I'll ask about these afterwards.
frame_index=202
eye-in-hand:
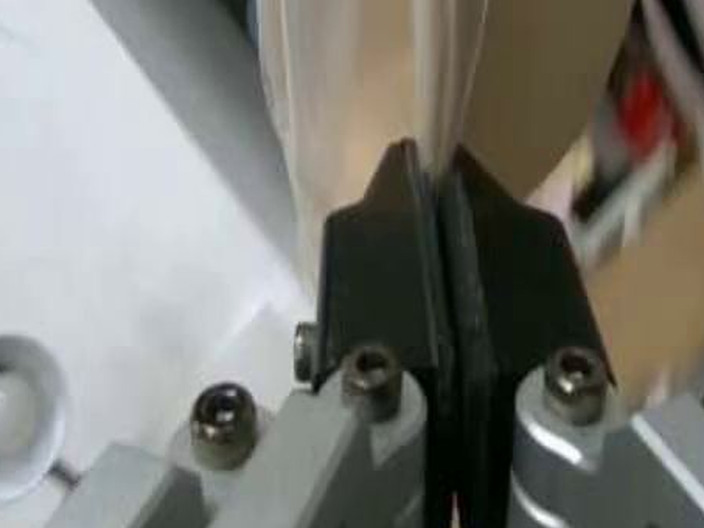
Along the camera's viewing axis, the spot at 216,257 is 949 millimeters out.
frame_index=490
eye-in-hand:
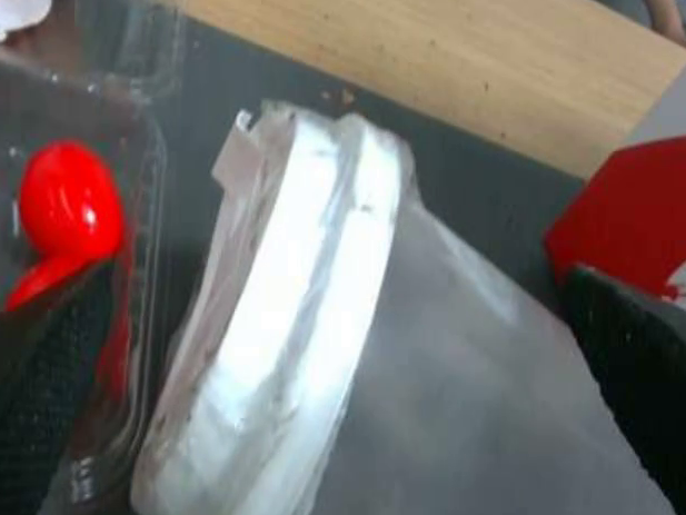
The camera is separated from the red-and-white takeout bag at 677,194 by 210 millimeters.
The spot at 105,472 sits 133 millimeters from the camera.
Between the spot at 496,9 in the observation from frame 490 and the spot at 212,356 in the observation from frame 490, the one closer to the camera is the spot at 212,356 in the observation from frame 490.
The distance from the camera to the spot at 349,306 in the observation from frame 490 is 83 millimeters.
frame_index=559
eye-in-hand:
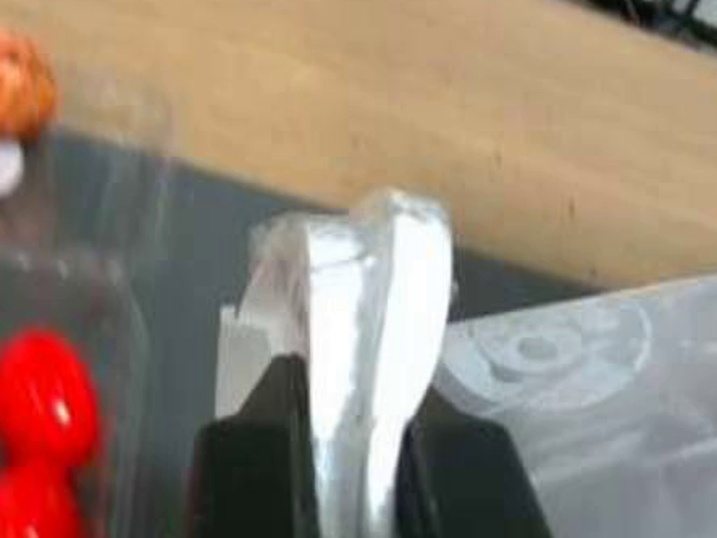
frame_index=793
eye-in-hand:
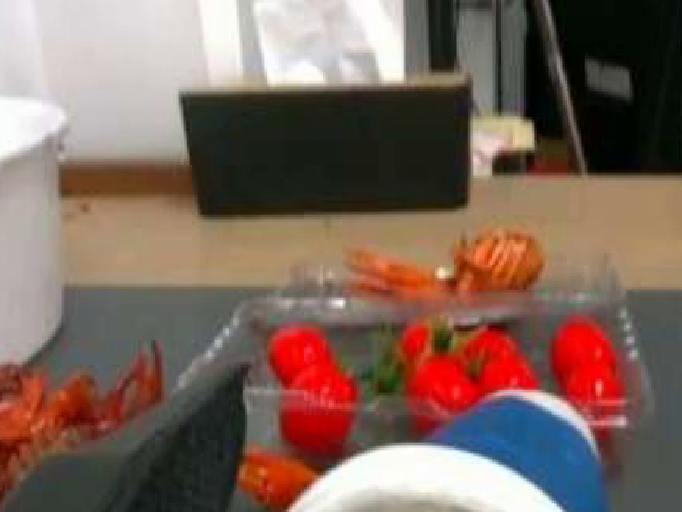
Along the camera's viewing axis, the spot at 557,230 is 572 millimeters out.
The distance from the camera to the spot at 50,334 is 473 millimeters.
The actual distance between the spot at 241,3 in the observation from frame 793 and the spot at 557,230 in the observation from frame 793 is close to 345 millimeters.
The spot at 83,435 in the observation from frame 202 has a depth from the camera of 1094 millimeters.
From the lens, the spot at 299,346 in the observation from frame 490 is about 81 millimeters away.
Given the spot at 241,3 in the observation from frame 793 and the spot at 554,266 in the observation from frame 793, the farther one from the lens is the spot at 241,3 in the observation from frame 793.
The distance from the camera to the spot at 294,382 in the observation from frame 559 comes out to 121 millimeters.
